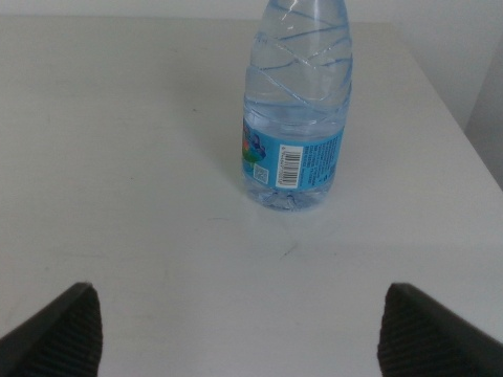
Depth-wise, along the approach, the bottle @ (299, 69) lies in front of the fingers by 158 mm.
Compared with the jaws, the bottle @ (299, 69) is off to the right.
